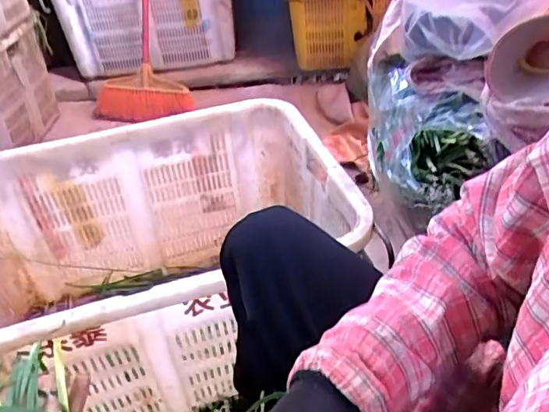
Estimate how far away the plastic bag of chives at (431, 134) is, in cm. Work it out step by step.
Edges: (434, 57), (433, 214)
Actual size: about 24.0 cm
Size in pixels = sqrt((434 - 433)^2 + (214 - 57)^2) = 157 px
Focal length: about 510 px
Depth = focal length * actual size / size in pixels = 510 * 24.0 / 157 = 78.0 cm
